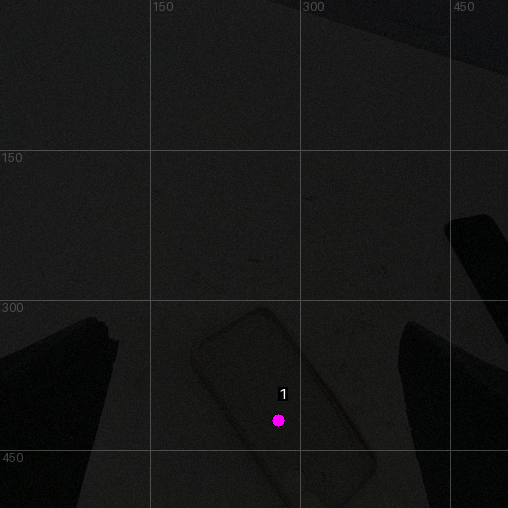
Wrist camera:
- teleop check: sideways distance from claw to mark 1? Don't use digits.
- Right: eleven millimetres
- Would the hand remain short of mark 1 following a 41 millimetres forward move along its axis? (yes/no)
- Yes
